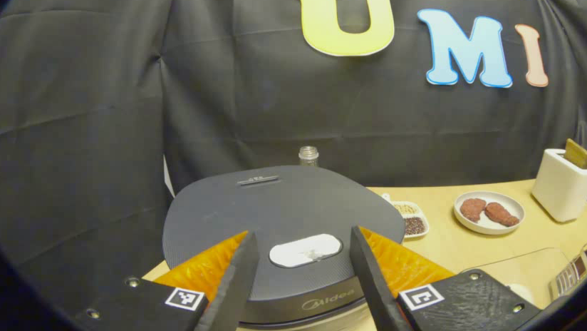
farther from viewpoint the point at (155, 191) vs the point at (120, 160): point at (155, 191)
3D dist the point at (180, 150) to the point at (389, 83) (mm): 803
camera depth of the point at (144, 219) (mm): 687
depth reading for the point at (389, 83) (mm): 615
the point at (180, 150) observed depth (mm): 817
